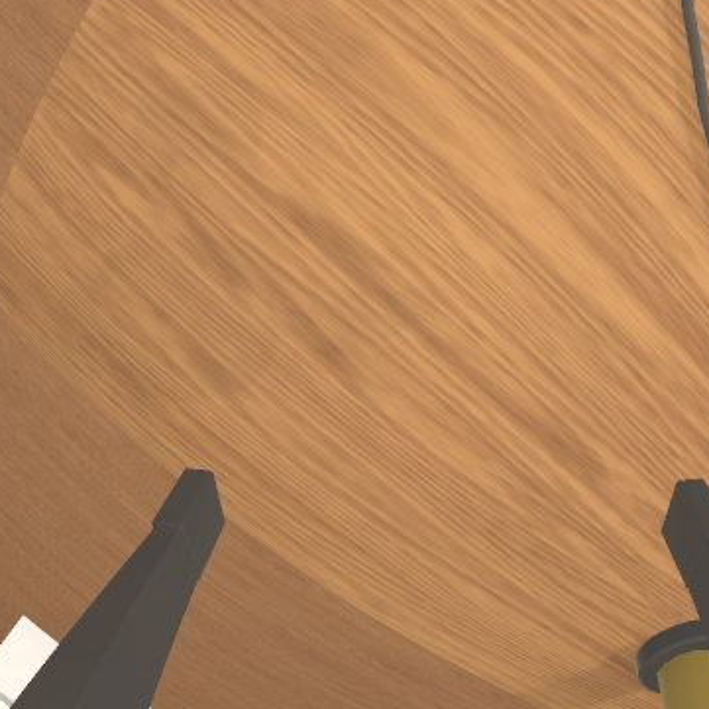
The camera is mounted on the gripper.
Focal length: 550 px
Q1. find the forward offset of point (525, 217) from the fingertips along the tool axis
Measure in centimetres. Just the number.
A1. 17.4

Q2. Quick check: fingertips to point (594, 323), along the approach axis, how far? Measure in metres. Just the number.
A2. 0.170

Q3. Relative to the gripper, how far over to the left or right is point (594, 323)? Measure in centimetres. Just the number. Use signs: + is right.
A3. +8.0

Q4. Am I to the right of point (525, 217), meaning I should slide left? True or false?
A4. false

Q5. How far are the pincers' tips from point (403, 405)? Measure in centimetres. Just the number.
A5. 19.8

